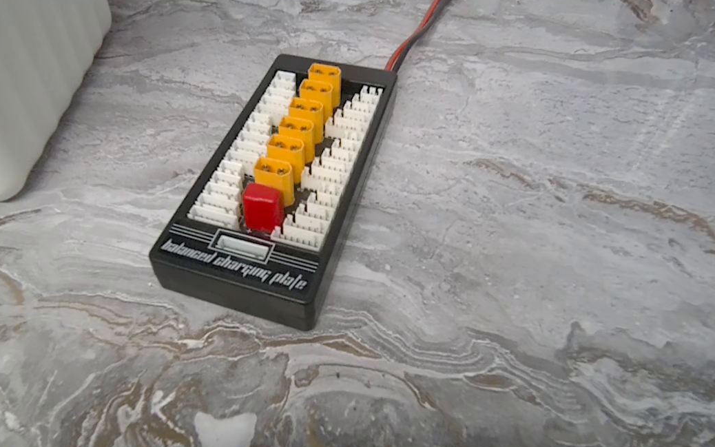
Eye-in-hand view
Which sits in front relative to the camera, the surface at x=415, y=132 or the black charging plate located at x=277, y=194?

the black charging plate located at x=277, y=194

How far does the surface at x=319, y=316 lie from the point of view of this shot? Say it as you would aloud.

seven inches

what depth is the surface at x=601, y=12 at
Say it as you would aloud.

fourteen inches

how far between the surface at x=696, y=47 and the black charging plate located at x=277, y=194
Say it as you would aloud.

eleven inches

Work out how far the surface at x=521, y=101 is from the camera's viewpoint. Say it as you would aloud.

eleven inches

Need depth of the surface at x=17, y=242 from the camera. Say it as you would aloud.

eight inches

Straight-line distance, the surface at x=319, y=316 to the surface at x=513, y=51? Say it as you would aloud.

nine inches

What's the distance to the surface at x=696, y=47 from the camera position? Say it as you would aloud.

thirteen inches

